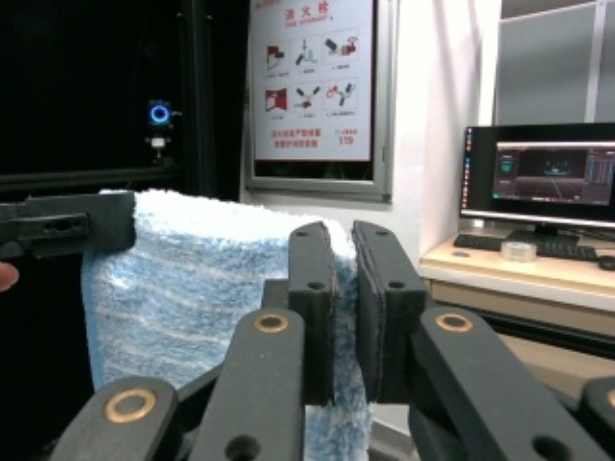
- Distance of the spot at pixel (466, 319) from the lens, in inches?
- The camera is 2.8 in from the spot at pixel (466, 319).
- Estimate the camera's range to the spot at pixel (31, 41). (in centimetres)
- Estimated at 109.5 cm.
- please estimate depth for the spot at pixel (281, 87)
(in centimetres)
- Maybe 153.2 cm.
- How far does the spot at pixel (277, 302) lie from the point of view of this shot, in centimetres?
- Its depth is about 9.2 cm.
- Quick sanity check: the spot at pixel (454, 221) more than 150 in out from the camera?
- no
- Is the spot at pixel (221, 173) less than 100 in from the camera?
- yes
